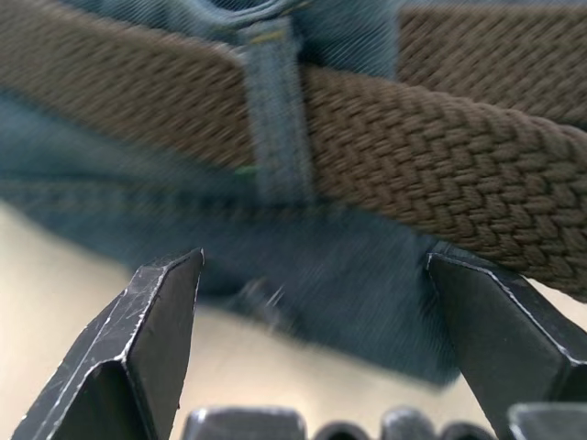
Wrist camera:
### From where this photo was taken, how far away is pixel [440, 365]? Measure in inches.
Depth: 3.7 in.

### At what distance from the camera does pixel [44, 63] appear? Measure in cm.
Looks like 10.9 cm.

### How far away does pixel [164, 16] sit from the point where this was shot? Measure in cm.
That's 9.8 cm.

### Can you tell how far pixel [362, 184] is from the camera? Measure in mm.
It's roughly 87 mm from the lens.

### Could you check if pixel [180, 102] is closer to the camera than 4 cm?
No.

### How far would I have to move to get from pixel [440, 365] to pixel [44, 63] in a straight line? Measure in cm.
I'd say 14.4 cm.

